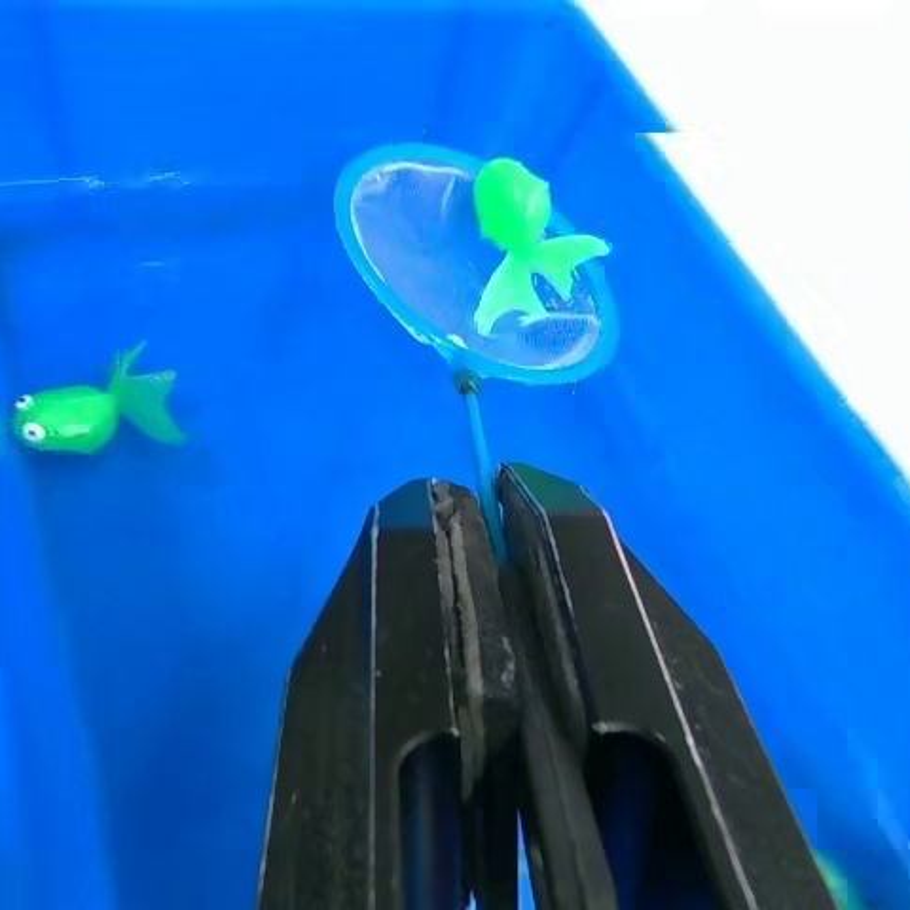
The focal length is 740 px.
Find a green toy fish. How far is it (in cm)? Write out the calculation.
Pixel: (74, 418)
Edge pixels: (14, 415), (170, 391)
Span in pixels = sqrt((170 - 14)**2 + (415 - 391)**2) = 158 px
True span ~ 3.5 cm
Depth = focal length * true span / span in pixels = 740 * 3.5 / 158 = 16.4 cm
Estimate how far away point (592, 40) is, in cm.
20.6
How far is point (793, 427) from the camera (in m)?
0.175
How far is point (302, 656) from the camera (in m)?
0.062
